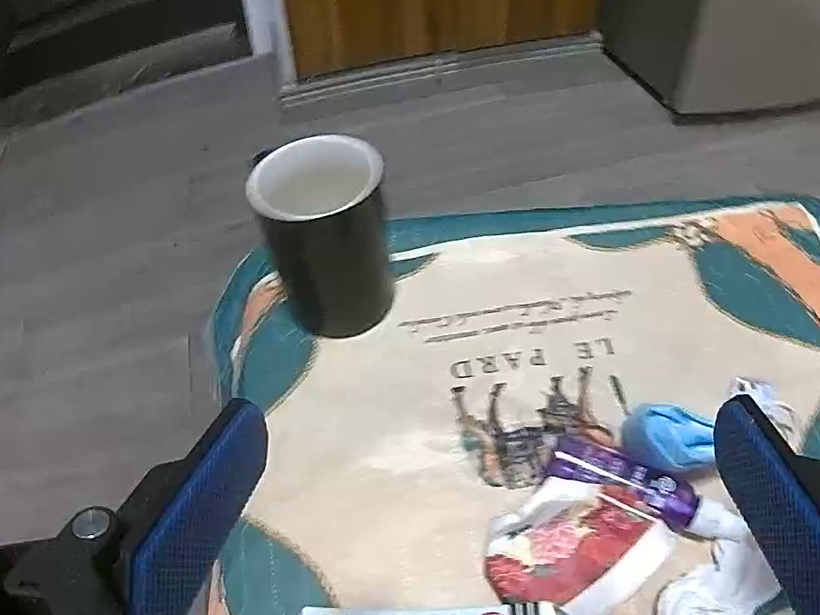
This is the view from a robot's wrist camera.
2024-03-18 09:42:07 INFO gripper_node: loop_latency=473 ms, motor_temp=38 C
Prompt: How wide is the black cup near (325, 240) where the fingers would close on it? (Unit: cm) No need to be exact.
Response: approx. 8cm

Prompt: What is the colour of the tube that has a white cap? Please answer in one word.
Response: Purple

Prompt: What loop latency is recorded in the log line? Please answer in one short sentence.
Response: The recorded loop latency is 473 ms.

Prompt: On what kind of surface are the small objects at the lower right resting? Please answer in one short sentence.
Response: They are resting on a cream mat or cloth with a teal and orange printed border.

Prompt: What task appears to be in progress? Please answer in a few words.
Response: Possibly picking up or tidying items

